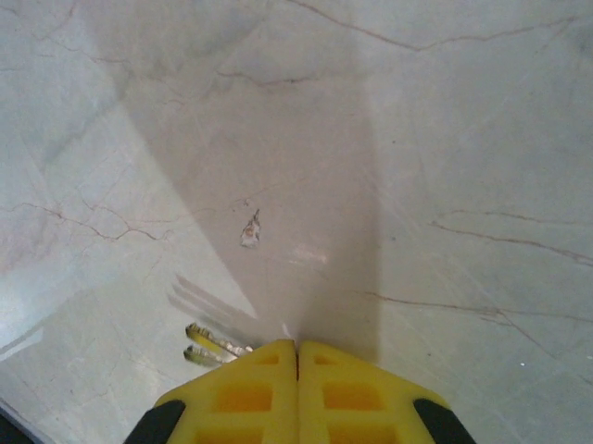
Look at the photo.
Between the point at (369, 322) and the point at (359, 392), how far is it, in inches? Just about 0.6 in.
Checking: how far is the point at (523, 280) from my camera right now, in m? Roughly 0.065 m.
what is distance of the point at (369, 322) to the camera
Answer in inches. Estimated at 3.3 in.
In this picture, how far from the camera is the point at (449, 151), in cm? I'd estimate 6.4 cm.
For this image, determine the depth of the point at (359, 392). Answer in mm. 72 mm from the camera.
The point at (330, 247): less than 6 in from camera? Yes.
